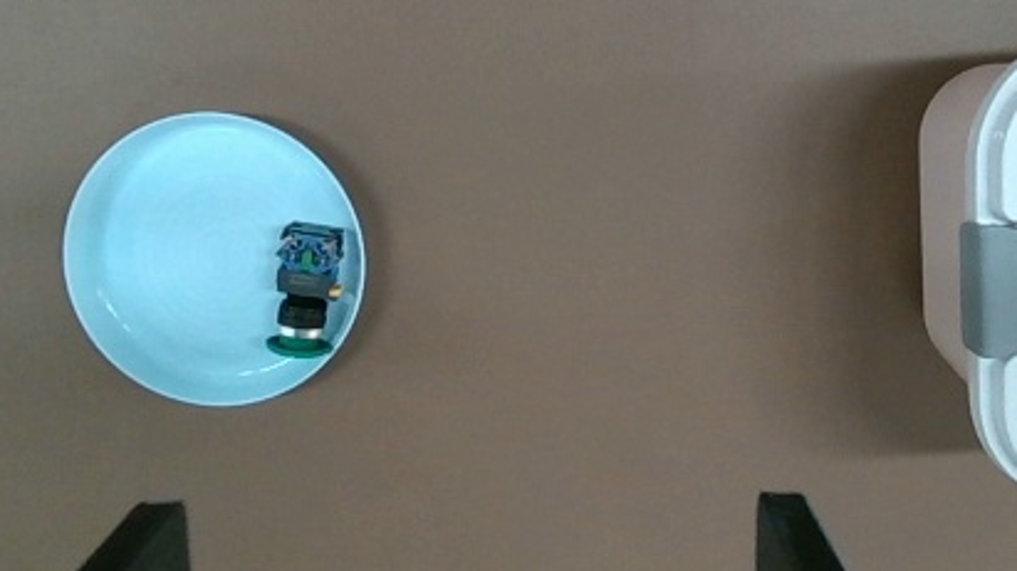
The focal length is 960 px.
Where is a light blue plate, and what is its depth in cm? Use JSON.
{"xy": [181, 208], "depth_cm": 59.8}
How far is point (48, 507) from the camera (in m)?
0.63
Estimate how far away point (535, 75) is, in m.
0.59
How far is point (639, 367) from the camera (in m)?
0.62
